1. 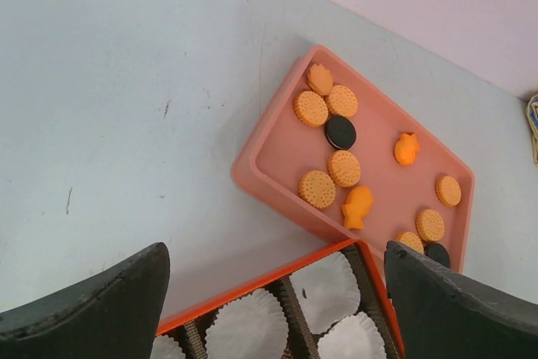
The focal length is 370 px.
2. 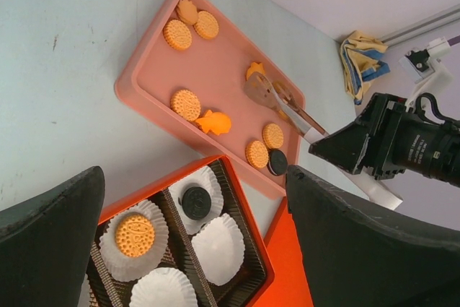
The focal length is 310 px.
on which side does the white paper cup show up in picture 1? Right
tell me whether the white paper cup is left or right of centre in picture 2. Left
